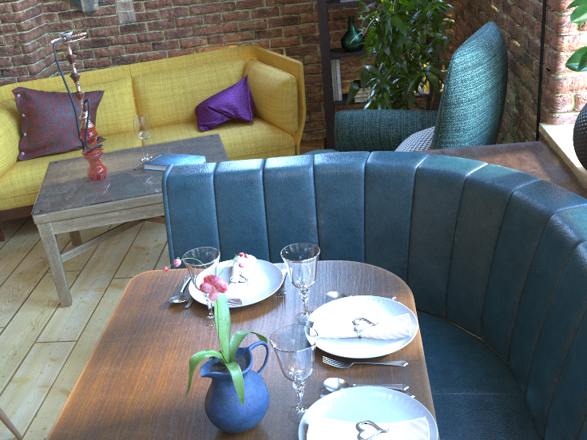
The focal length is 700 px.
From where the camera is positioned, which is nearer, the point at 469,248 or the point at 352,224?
the point at 469,248

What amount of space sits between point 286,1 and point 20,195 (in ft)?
6.83

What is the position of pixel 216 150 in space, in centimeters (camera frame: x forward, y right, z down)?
(359, -39, -36)

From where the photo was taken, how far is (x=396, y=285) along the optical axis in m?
1.92

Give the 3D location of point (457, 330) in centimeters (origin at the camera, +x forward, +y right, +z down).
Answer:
(223, 51, 35)

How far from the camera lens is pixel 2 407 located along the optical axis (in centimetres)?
264

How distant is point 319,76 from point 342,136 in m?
1.52

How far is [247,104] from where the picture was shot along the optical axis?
4.39 m

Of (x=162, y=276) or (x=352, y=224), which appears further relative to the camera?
(x=352, y=224)

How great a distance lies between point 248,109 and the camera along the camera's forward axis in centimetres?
436

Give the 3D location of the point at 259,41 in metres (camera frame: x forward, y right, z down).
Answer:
(4.71, -0.23, -1.19)

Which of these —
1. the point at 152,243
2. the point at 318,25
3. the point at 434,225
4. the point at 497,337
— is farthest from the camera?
the point at 318,25

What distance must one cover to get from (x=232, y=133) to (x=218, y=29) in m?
0.90

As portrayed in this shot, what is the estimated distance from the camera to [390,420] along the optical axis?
4.72 feet

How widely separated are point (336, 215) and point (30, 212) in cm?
238

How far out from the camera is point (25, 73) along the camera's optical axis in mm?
4502

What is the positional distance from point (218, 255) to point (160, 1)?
10.8 ft

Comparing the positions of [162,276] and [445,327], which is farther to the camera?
[445,327]

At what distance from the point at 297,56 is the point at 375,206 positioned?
264 cm

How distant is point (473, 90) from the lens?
2.49 m

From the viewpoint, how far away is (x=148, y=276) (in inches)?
82.7

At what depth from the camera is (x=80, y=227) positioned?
3.14m

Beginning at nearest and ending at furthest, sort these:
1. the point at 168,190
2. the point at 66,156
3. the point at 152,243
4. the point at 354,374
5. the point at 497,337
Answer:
the point at 354,374 → the point at 497,337 → the point at 168,190 → the point at 152,243 → the point at 66,156
